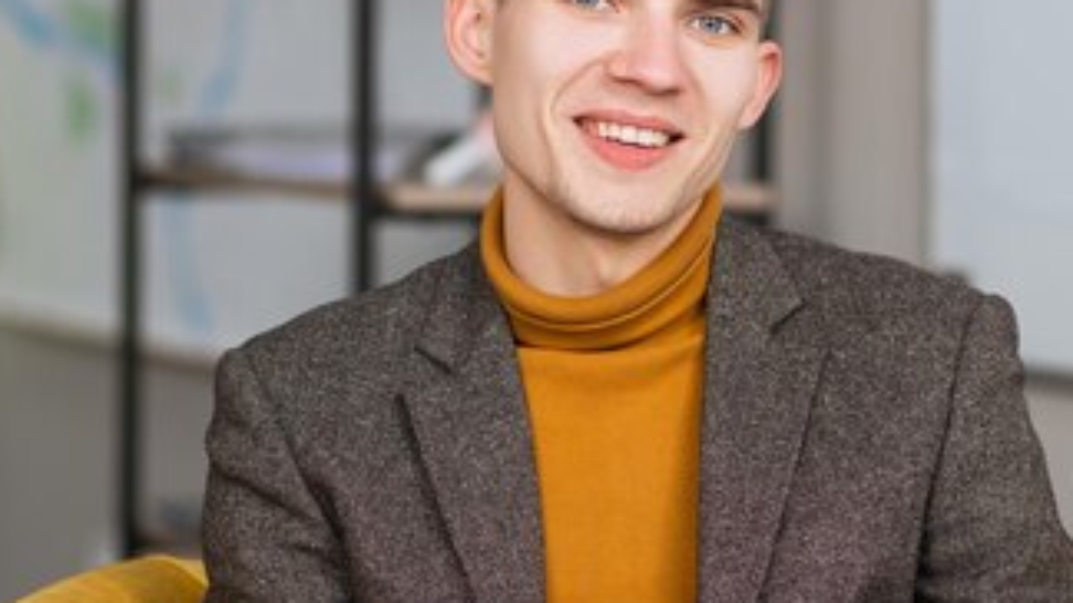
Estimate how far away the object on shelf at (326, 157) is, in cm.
404.7
